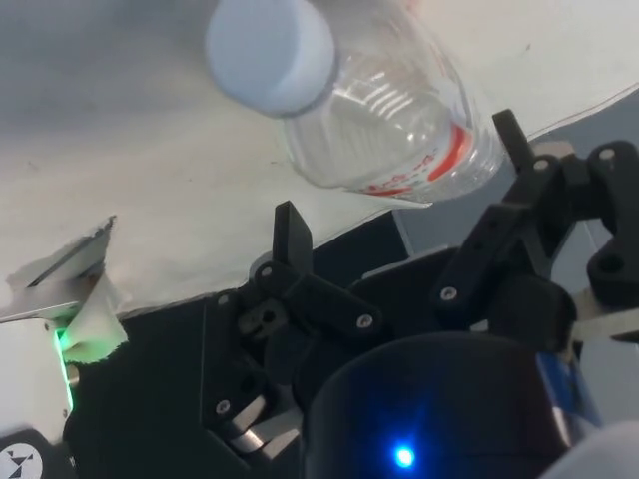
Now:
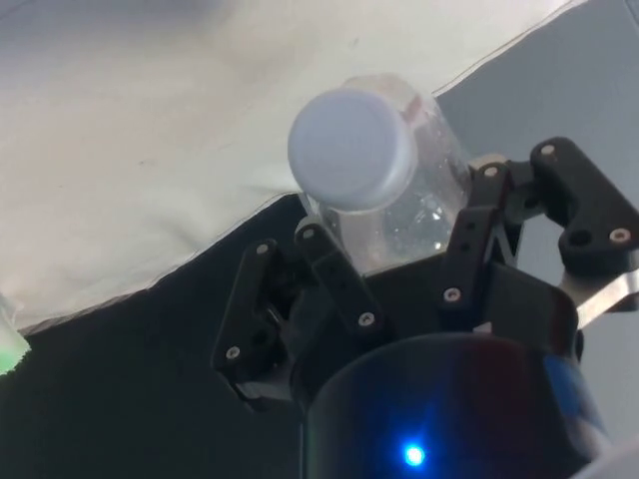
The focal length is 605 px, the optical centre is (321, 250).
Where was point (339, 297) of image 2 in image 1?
moved
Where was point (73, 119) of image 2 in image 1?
[223, 109]
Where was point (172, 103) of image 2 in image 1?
hidden
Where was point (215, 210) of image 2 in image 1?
[322, 217]
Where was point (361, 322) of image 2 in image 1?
moved
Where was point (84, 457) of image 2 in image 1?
[157, 451]
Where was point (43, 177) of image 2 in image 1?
[177, 168]
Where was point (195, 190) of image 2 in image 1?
[311, 195]
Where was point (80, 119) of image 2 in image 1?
[230, 110]
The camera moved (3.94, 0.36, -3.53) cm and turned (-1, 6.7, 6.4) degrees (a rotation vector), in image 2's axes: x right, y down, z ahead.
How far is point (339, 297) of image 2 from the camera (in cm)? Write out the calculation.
Match in image 1: it moved, so can't triangulate
Estimated depth: about 14.6 cm
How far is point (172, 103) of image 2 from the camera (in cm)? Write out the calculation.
Match in image 1: hidden, so can't triangulate
Estimated depth: about 34.0 cm
